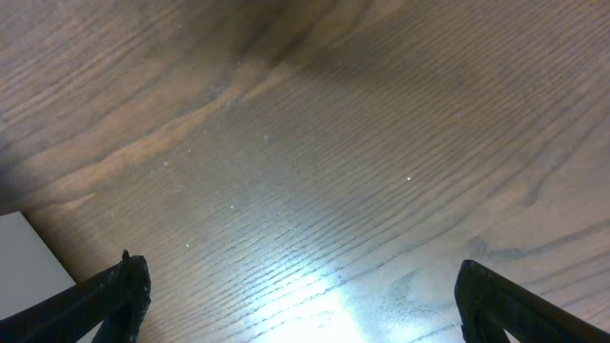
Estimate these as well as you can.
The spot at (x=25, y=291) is 38 mm above the table.
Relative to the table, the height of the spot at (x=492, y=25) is 0 mm.
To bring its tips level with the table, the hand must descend 147 mm.
